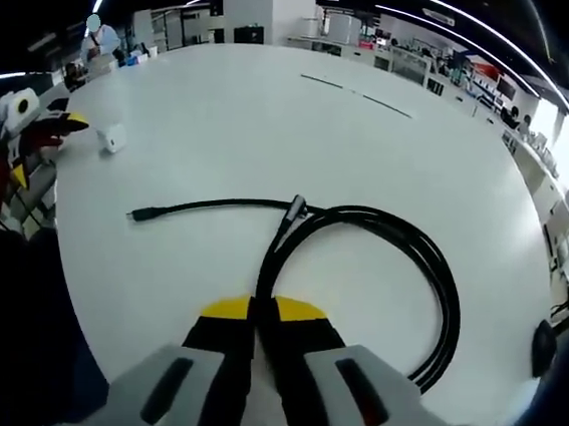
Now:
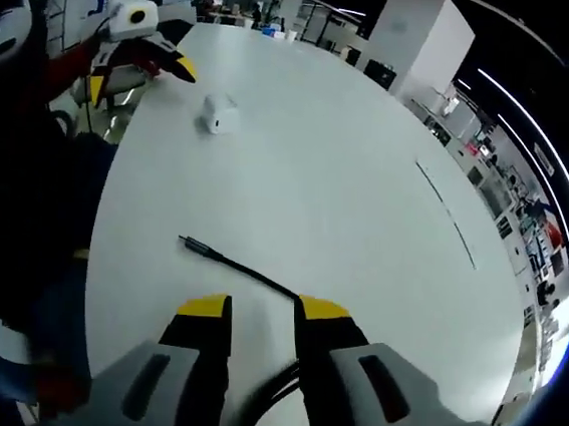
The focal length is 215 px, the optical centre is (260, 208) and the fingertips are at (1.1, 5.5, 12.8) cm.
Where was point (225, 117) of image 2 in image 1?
[115, 134]
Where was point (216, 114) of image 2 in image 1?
[108, 136]
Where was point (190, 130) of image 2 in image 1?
[100, 161]
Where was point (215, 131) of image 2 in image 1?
[114, 150]
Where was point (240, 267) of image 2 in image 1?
[184, 206]
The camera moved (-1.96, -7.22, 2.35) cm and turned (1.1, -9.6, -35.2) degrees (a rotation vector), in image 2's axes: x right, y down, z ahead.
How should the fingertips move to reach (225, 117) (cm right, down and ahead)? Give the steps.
Match in image 1: (115, 134)
Lens distortion: too large to triangulate
Depth ≈ 23.4 cm
Right of the camera ≈ -4.2 cm
Down from the camera ≈ -10.7 cm
From the fingertips = (right, down, depth) − fingertips = (-4.2, -10.7, 23.4) − (1.1, 5.5, 12.8) = (-5.3, -16.2, 10.6) cm
Between the fingers? no
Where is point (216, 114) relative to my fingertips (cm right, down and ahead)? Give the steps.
Match in image 1: (108, 136)
Lens distortion: too large to triangulate
Depth ≈ 22.6 cm
Right of the camera ≈ -5.1 cm
Down from the camera ≈ -10.8 cm
From the fingertips = (right, down, depth) − fingertips = (-5.1, -10.8, 22.6) − (1.1, 5.5, 12.8) = (-6.2, -16.3, 9.8) cm
Between the fingers? no
